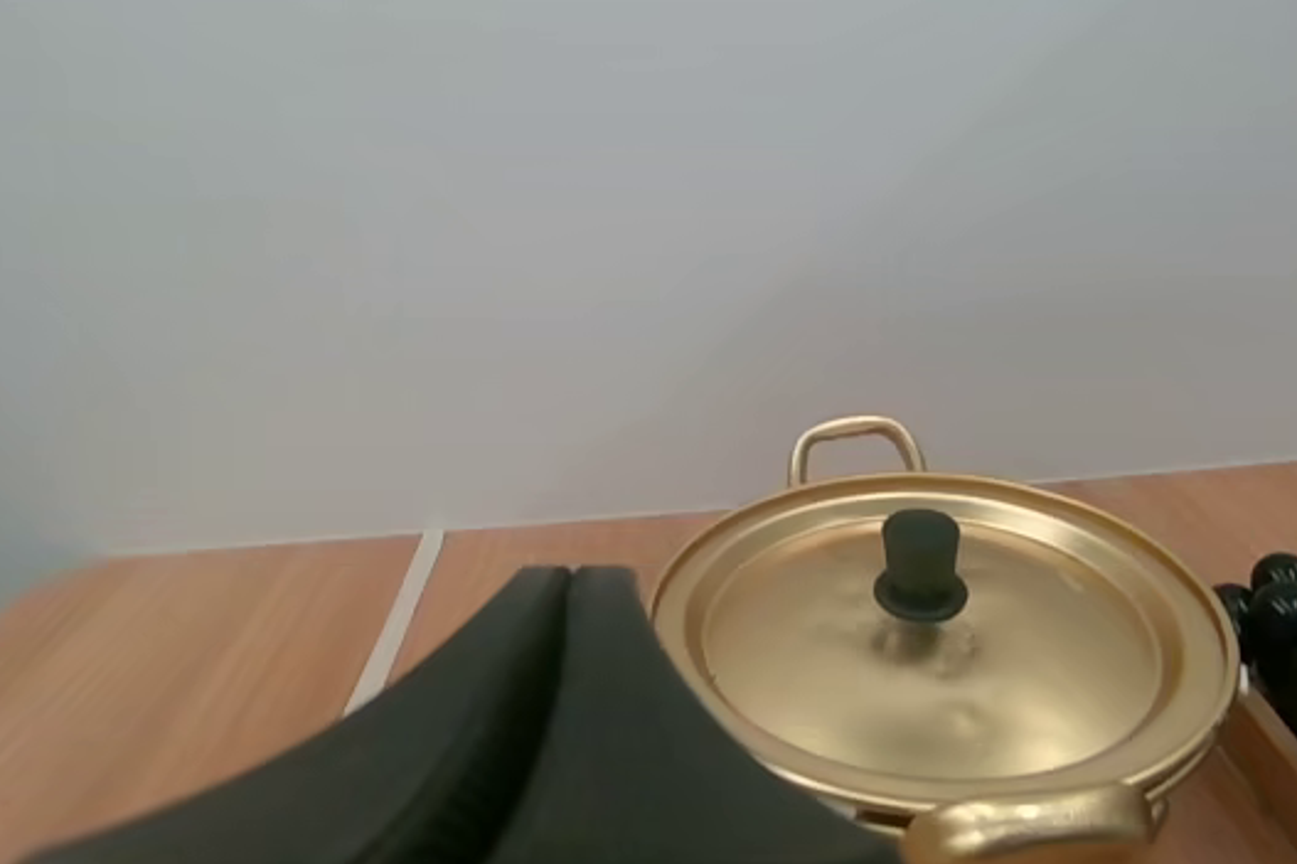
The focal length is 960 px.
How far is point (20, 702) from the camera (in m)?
0.41
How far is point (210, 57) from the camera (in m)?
0.43
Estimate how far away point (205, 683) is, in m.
0.41
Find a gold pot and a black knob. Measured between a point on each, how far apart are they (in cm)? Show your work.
Gold pot: pixel (956, 683), depth ≈ 25.8 cm
Black knob: pixel (921, 564), depth ≈ 27.9 cm
Offset in the image plane ≈ 2.8 cm
Depth offset = 27.9 - 25.8 = 2.1 cm
Straight-line distance = √(offset in the image plane² + depth offset²) = √(2.8² + 2.1²) = 3.5 cm
